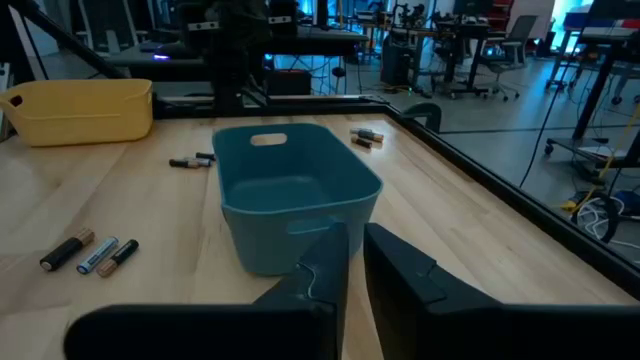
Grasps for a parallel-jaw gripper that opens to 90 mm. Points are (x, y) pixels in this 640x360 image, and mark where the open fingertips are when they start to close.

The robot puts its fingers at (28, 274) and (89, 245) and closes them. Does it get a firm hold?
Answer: No

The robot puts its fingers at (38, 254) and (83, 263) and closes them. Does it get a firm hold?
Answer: Yes

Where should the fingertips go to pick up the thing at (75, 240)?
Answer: [[44, 250], [95, 254]]

